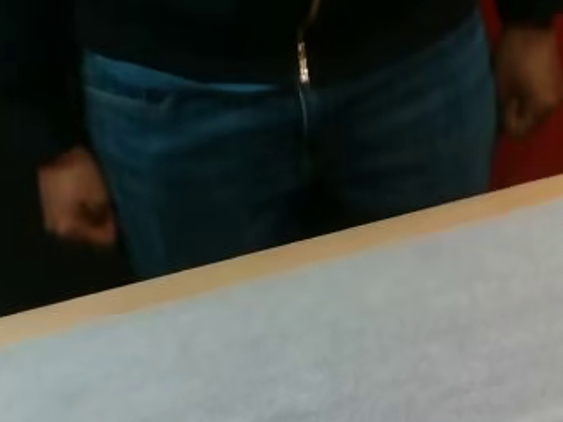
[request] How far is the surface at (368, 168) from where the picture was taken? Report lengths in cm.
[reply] The camera is 92.6 cm from the surface at (368, 168).
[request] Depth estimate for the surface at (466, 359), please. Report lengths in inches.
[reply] The camera is 25.8 in from the surface at (466, 359).
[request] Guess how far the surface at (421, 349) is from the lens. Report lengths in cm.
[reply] I'd estimate 67.4 cm.
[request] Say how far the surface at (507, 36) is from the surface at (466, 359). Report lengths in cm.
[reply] It comes to 47.1 cm.
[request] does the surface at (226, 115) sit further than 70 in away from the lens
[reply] No.
